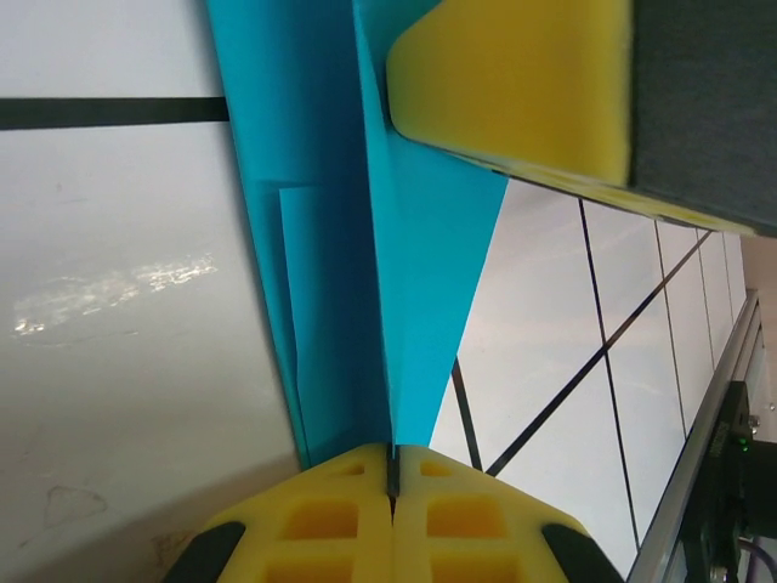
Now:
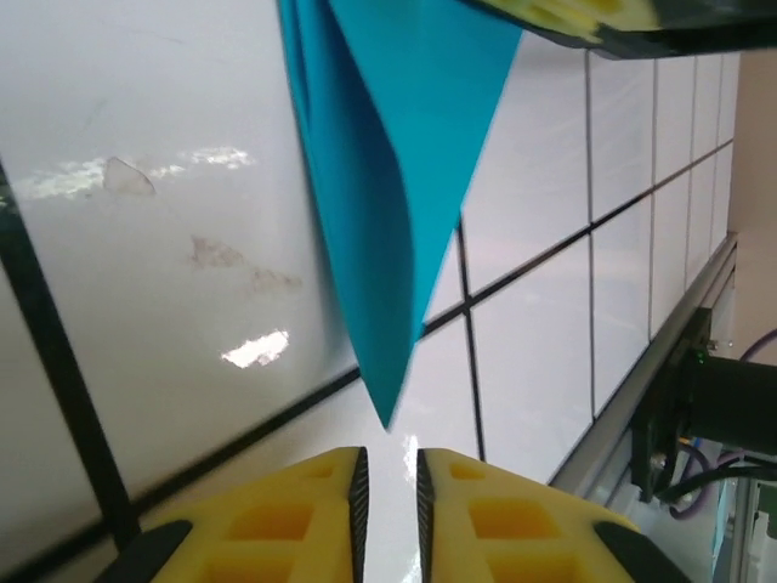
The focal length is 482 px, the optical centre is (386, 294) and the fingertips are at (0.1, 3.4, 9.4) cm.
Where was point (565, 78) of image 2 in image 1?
[557, 204]
